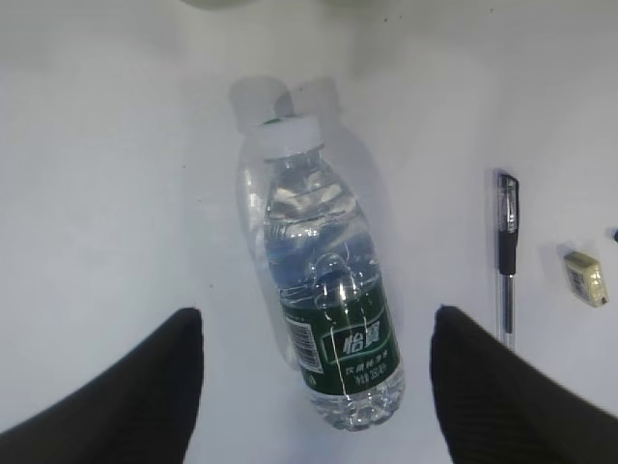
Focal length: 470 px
Q: does the bottle at pixel (323, 320) sit closer to the lens than the spot at pixel (128, 304) does
[A] No
[B] Yes
A: B
Q: Give me the range from the camera to the spot at pixel (484, 163).
[A] 301 mm
[B] 713 mm
[C] 195 mm
[D] 463 mm
A: A
Q: Estimate depth: the spot at pixel (535, 137).
[A] 302 mm
[B] 168 mm
[C] 980 mm
[D] 544 mm
A: A
